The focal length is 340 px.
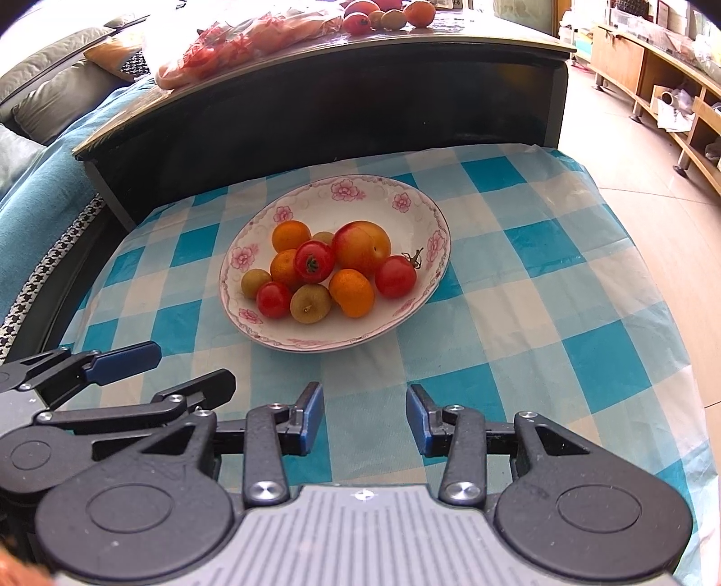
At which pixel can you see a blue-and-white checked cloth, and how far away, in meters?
[563, 280], 0.225 meters

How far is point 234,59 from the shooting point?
0.27 metres

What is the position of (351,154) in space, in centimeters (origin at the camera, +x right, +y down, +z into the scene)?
(-1.3, -18.8, 36.3)

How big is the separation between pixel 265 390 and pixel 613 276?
283mm

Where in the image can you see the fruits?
(351,293)

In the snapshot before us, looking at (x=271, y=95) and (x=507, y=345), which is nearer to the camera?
(x=507, y=345)

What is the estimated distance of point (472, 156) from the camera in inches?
13.11

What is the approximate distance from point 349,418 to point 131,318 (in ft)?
0.83

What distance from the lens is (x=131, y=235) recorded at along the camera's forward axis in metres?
0.38

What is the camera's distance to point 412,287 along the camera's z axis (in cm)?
22.9

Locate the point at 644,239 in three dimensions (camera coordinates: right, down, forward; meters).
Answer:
(0.663, -0.176, 0.567)

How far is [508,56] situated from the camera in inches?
9.34

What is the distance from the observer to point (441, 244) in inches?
9.09

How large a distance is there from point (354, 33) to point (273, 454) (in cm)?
39.1

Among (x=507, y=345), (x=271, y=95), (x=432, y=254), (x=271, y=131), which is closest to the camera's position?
(x=507, y=345)

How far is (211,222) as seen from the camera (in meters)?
0.36

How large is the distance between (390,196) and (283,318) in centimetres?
14.0

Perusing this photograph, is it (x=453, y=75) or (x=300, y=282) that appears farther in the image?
(x=453, y=75)

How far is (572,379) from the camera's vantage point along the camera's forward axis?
0.608ft

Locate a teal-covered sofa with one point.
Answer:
(41, 180)
